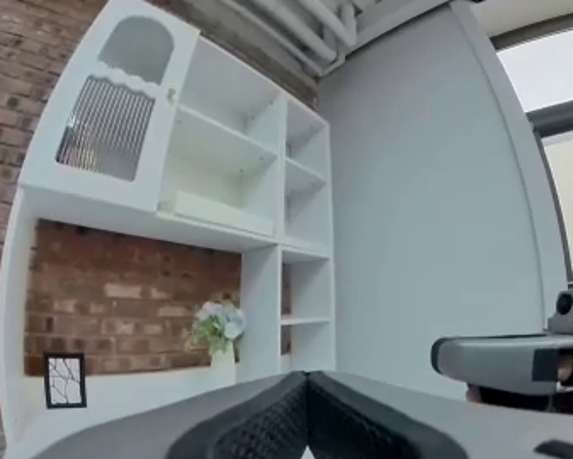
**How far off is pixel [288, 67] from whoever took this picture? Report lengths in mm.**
About 1664 millimeters from the camera.

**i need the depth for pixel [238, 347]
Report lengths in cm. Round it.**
Somewhere near 90 centimeters.

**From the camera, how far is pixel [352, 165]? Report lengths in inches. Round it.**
The camera is 59 inches from pixel [352, 165].

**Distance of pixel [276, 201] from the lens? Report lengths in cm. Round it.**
It's 89 centimeters away.

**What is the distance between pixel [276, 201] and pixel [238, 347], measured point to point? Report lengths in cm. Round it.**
It comes to 56 centimeters.

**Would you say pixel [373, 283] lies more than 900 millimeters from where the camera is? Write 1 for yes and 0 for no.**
1

